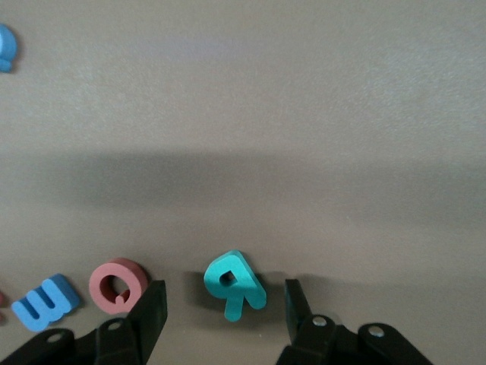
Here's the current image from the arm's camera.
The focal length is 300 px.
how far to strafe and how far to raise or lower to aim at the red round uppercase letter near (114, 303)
Move 0.065 metres to the left and 0.010 metres down.

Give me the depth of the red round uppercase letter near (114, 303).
Roughly 0.169 metres.

